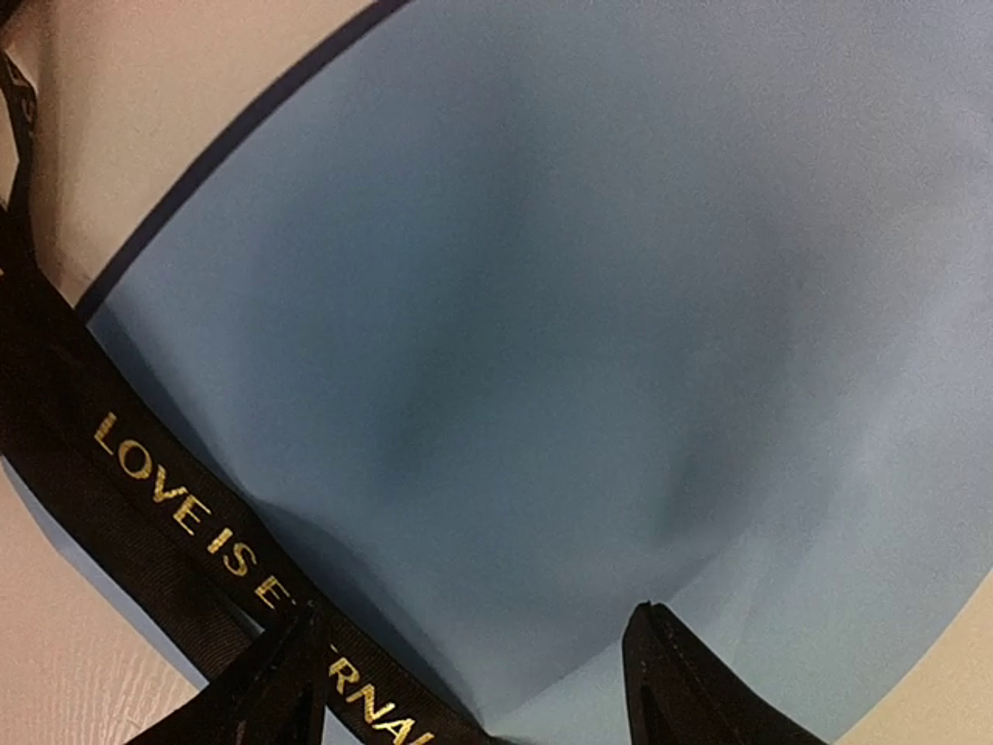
L/R offset to the ribbon @ <171, 497> from the tips, in m? It's 0.077 metres to the left.
would 0.01 metres of forward travel leave the gripper short of the ribbon @ <171, 497>
Return a boolean. True
For the ribbon @ <171, 497>, give the up-or-down offset from the gripper's boresight in the wrist image. [m] Nudge it 0.009 metres up.
